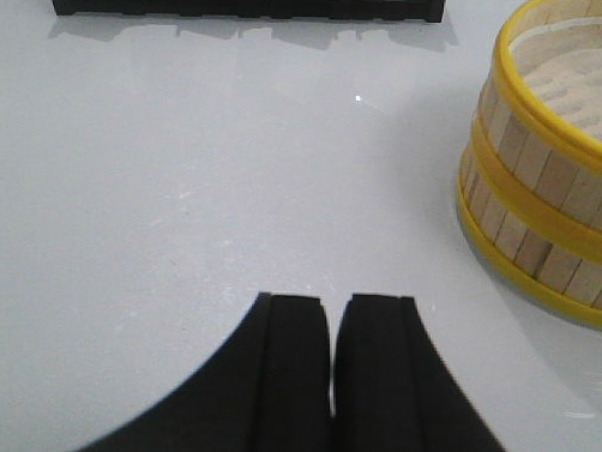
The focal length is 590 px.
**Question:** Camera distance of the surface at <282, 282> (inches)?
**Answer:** 15.4in.

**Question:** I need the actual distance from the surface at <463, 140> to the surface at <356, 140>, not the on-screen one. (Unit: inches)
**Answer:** 3.6in.

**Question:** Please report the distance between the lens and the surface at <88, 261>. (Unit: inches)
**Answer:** 15.7in.

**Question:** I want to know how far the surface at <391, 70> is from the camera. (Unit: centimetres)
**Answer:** 55.8cm.

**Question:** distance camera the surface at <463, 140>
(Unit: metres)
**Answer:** 0.491m.

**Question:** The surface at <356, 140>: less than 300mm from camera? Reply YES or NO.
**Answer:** NO.

